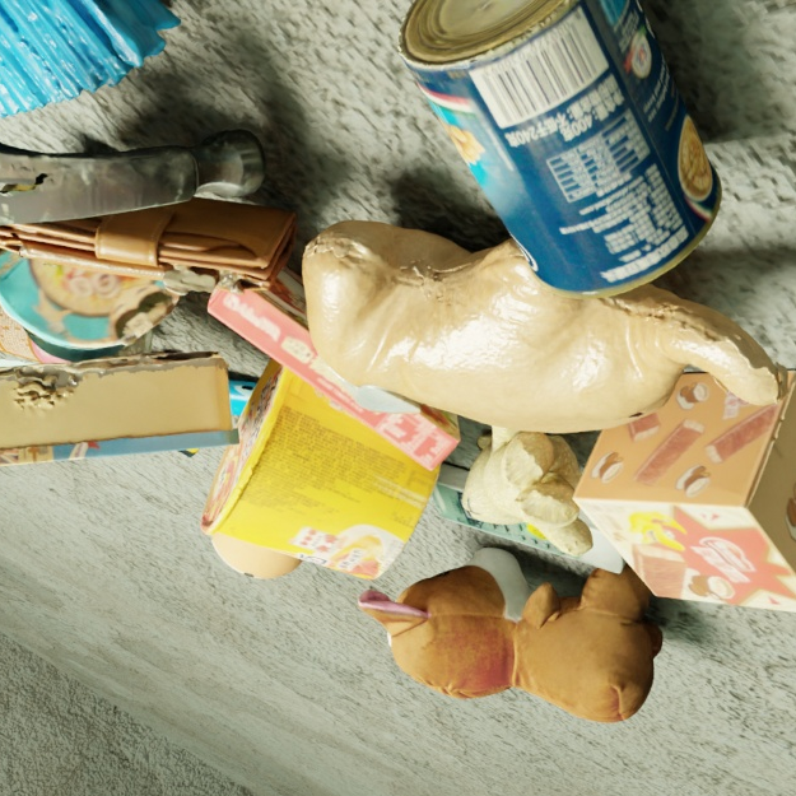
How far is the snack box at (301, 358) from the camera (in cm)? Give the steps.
Edge pixels: (216, 285), (448, 455)
Actual size ~ 15.8 cm
Size in pixels = sqrt((448 - 216)**2 + (455 - 285)**2) = 288 px
Focal length ~ 1170 px
Distance = focal length * actual size / size in pixels = 1170 * 15.8 / 288 = 64.2 cm
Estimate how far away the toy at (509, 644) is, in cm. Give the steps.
Edge pixels: (358, 598), (661, 649)
Actual size ~ 21.8 cm
Size in pixels = sqrt((661 - 358)**2 + (649 - 598)**2) = 307 px
Distance = focal length * actual size / size in pixels = 1170 * 21.8 / 307 = 83.1 cm
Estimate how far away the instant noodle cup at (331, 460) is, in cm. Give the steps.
Edge pixels: (225, 449), (402, 549)
Actual size ~ 12.5 cm
Size in pixels = sqrt((402 - 225)**2 + (549 - 449)**2) = 203 px
Distance = focal length * actual size / size in pixels = 1170 * 12.5 / 203 = 72.0 cm
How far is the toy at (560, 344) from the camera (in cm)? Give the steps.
Edge pixels: (301, 255), (777, 399)
Actual size ~ 22.5 cm
Size in pixels = sqrt((777 - 301)**2 + (399 - 255)**2) = 497 px
Distance = focal length * actual size / size in pixels = 1170 * 22.5 / 497 = 53.0 cm
